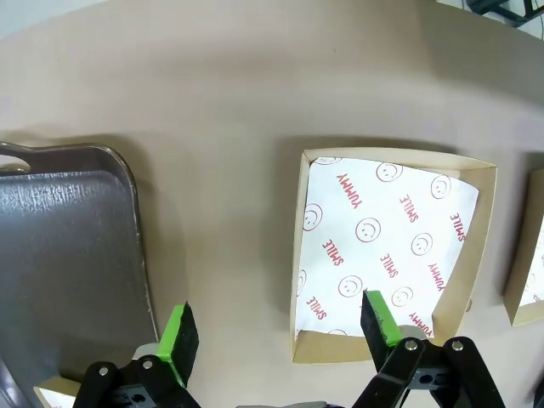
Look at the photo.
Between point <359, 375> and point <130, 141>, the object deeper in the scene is point <359, 375>.
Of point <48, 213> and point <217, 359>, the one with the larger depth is point <217, 359>.
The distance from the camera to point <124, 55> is 6.6 inches.
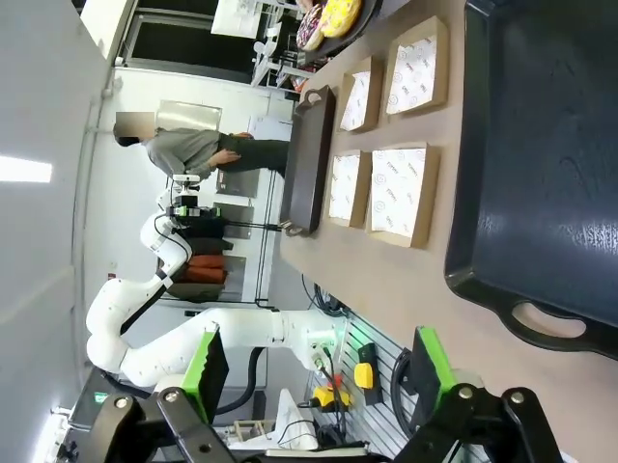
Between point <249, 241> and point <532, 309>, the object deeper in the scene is point <249, 241>.
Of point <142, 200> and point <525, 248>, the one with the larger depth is point <142, 200>.
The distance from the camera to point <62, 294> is 118.5 inches.
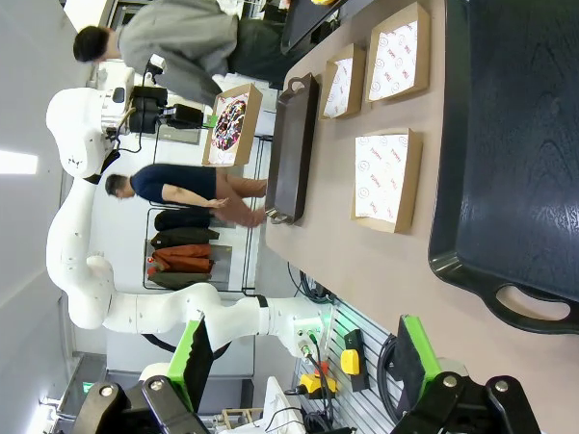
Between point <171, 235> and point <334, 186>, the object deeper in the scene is point <171, 235>.
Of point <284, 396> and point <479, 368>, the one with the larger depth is point <284, 396>.
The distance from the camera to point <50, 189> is 118.1 inches.
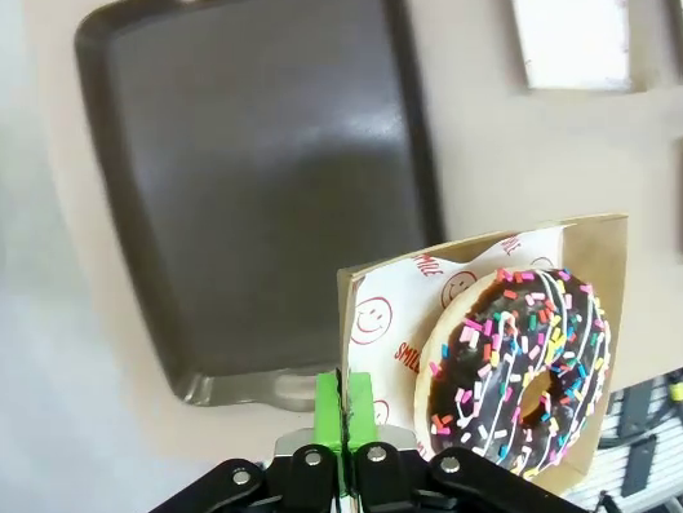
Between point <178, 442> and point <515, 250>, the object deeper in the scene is point <178, 442>.
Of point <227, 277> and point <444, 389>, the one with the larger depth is point <227, 277>.
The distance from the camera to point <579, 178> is 15.8 inches.
